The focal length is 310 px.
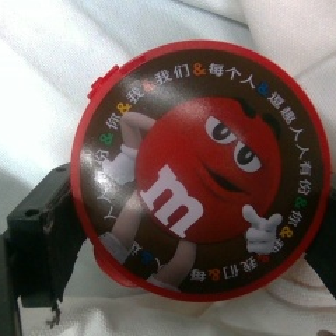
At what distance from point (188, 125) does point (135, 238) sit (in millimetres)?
33

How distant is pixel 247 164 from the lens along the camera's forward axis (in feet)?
0.260

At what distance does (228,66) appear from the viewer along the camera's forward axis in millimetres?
77

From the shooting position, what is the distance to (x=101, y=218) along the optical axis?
80 millimetres

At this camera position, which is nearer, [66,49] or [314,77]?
[314,77]

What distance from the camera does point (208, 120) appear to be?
0.078 m

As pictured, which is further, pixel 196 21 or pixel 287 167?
pixel 196 21

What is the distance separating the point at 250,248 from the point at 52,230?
5.0 centimetres

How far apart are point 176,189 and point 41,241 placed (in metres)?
0.035

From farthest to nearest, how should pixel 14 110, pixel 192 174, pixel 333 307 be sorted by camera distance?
pixel 14 110, pixel 333 307, pixel 192 174

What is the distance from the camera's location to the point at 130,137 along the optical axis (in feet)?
0.258

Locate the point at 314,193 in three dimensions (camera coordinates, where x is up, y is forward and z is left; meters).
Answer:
(-0.007, 0.080, -0.038)

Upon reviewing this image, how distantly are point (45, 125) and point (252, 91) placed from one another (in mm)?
102

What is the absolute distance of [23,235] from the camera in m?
0.066

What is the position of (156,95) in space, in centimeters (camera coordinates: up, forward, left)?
(1.8, 7.8, 0.3)

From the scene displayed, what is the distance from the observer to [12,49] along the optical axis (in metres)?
0.140

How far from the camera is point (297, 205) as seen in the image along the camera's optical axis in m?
0.080
